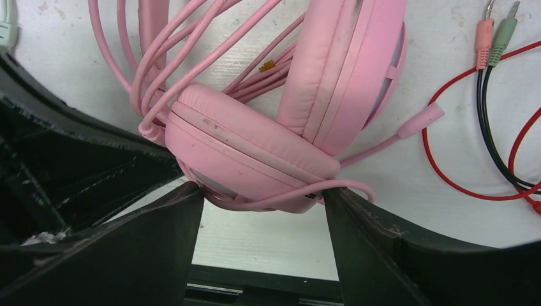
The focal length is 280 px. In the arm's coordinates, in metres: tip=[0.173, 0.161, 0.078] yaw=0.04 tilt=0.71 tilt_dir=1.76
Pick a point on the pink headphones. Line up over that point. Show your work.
Pink headphones: at (263, 165)
Going straight down, the gripper lands at: (262, 186)
Error right in the picture ≈ 0.005 m
Error up in the picture ≈ 0.018 m
Picture right, in the arm's axes = (cos(yaw), sin(yaw)) = (cos(0.04), sin(0.04)) = (0.999, 0.040)
Picture up, in the arm's axes = (-sin(yaw), cos(yaw)) = (-0.040, 0.999)
Move = error right × picture right + error up × picture up = 0.005 × (0.999, 0.040) + 0.018 × (-0.040, 0.999) = (0.004, 0.018) m
New position = tip + move = (0.173, 0.161) + (0.004, 0.018) = (0.177, 0.179) m
Distance to move = √(0.004² + 0.018²) = 0.018 m
Already lined up (within 0.02 m)? 0.018 < 0.02, so yes
